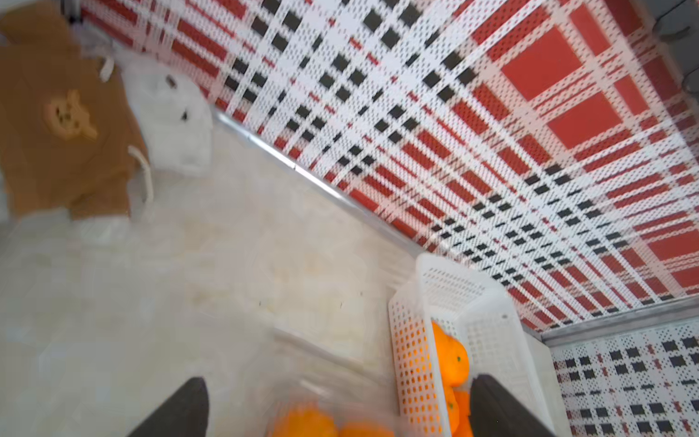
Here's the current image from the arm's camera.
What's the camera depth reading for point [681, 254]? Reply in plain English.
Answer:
It's roughly 61.7 centimetres from the lens.
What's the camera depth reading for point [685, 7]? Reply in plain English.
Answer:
It's roughly 32.6 centimetres from the lens.
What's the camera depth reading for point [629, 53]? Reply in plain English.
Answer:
It's roughly 38.5 centimetres from the lens.
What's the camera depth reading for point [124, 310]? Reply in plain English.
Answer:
It's roughly 29.1 centimetres from the lens.
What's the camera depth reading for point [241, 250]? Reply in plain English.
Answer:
It's roughly 39.8 centimetres from the lens.
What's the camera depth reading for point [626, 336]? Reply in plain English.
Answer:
It's roughly 77.2 centimetres from the lens.
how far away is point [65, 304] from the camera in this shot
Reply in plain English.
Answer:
The camera is 26.5 centimetres from point [65, 304].
